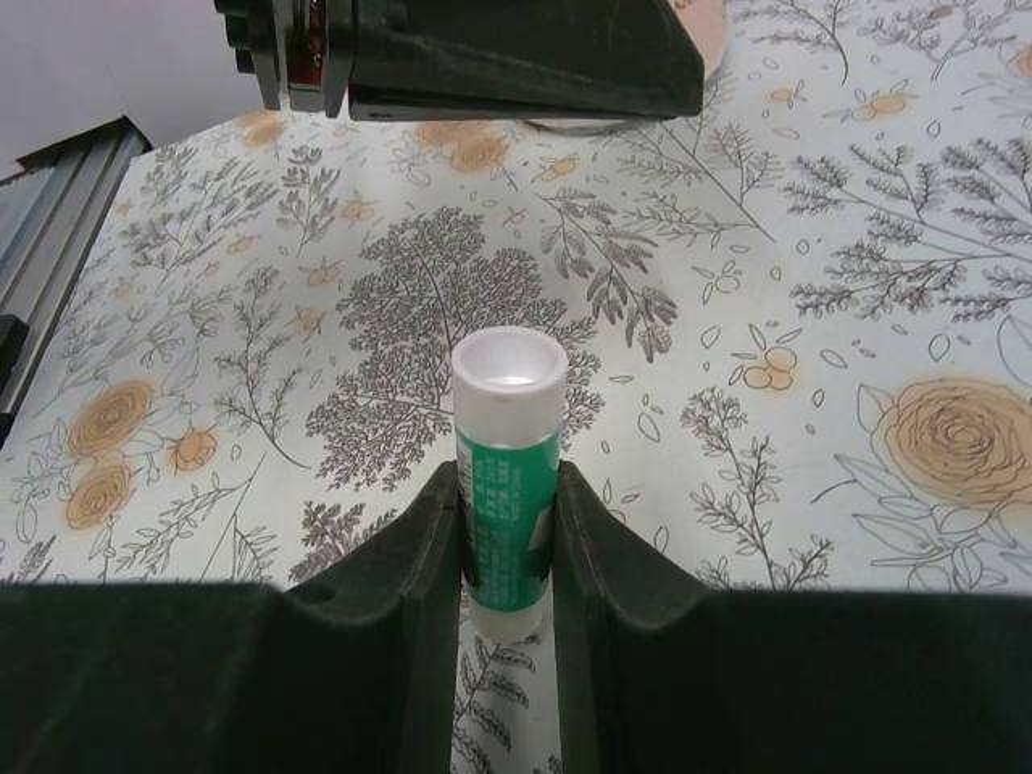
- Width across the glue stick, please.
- 1.8 cm
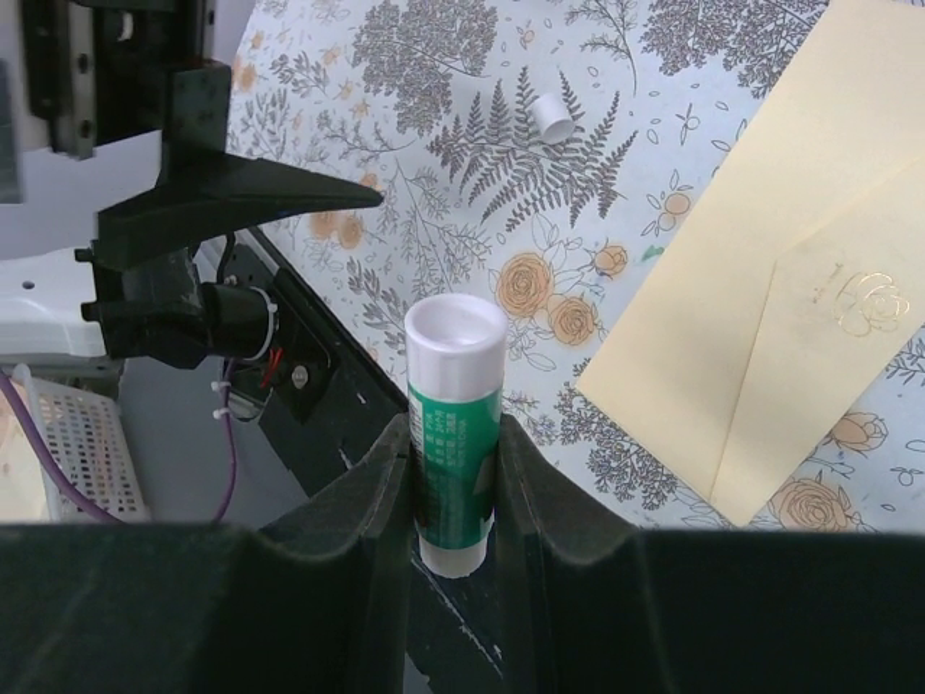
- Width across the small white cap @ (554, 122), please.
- 1.9 cm
